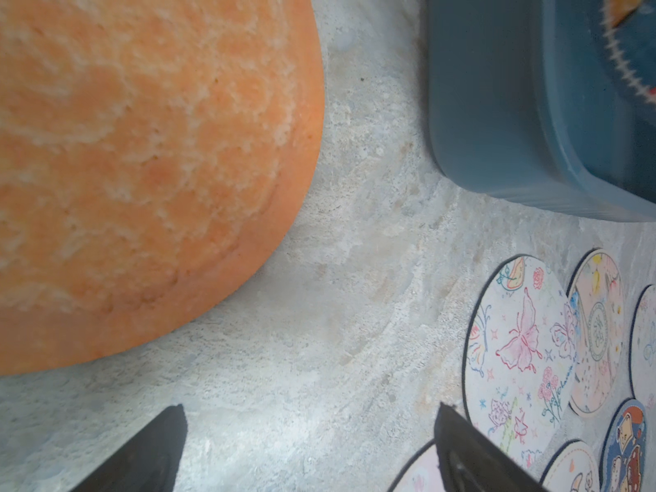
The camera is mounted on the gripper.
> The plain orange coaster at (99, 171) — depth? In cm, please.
about 8.8 cm
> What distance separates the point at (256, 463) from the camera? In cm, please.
about 12.3 cm
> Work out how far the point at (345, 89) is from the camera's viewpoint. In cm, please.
about 14.7 cm
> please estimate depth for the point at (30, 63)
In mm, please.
about 78 mm
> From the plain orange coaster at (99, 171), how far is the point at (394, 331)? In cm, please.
about 15.7 cm
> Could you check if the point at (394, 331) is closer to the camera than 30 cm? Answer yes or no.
yes
